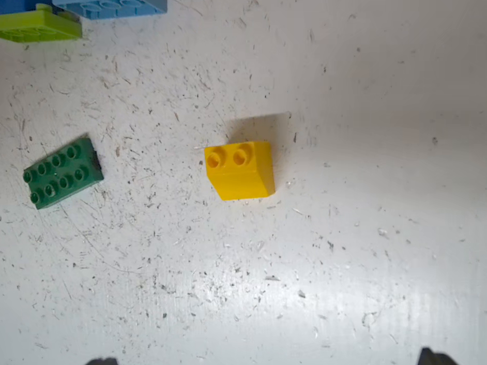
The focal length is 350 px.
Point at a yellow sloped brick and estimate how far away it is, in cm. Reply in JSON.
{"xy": [240, 170], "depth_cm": 19.6}
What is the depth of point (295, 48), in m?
0.213
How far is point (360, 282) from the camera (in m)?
0.212
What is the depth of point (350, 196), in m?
0.210
